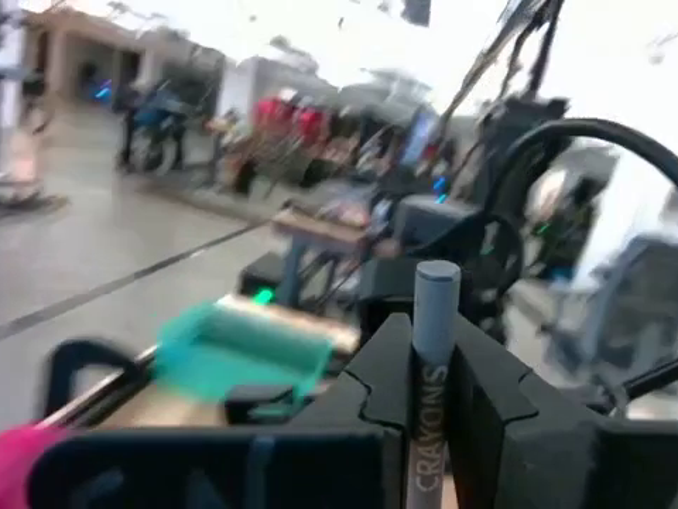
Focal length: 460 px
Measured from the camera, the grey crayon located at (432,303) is 8.2 cm away.
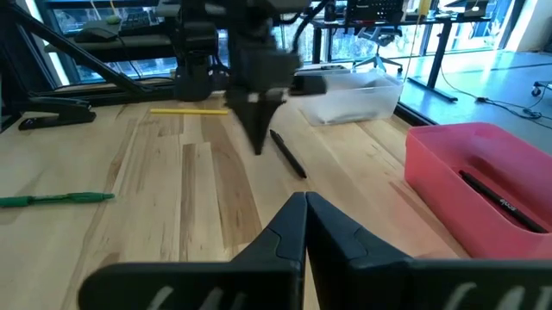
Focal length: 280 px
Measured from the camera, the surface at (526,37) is 420.1 cm away.
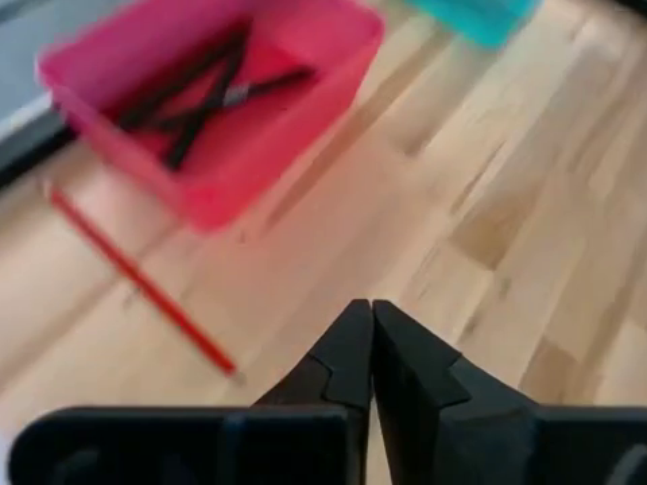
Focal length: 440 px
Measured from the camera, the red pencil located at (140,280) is 25.8 cm away.
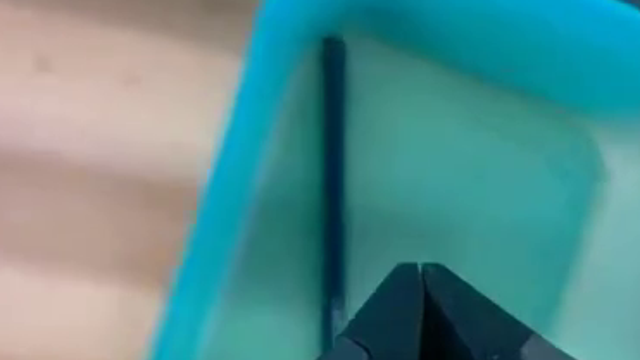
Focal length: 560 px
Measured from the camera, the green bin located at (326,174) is 17.4 cm away.
